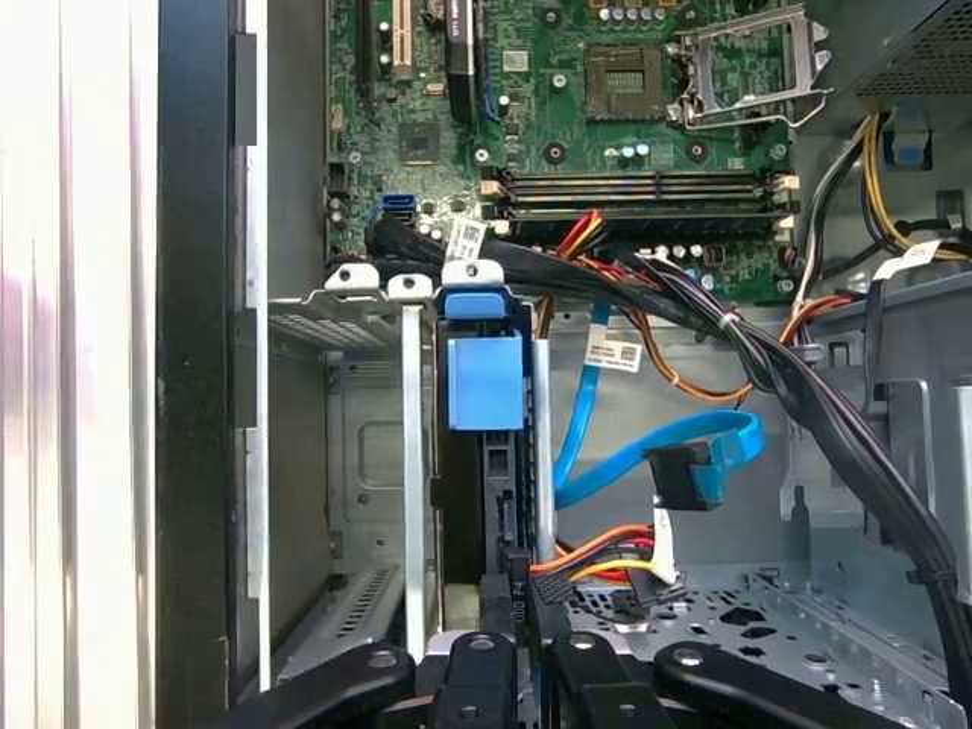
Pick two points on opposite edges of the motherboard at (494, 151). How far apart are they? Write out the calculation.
Real span ≈ 24.3 cm
Opposite edges: (328, 151), (788, 151)
Span in pixels = 788 − 328 = 460 px
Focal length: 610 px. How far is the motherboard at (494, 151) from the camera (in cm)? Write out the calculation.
Depth = focal length × real span ÷ span in pixels = 610 × 24.3 ÷ 460 = 32.2 cm
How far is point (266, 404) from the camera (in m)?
0.160
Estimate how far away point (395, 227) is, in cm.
26.0
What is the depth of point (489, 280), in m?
0.171
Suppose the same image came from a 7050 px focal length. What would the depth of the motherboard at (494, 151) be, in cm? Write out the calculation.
Depth = focal length × real span ÷ span in pixels = 7050 × 24.3 ÷ 460 = 372.4 cm
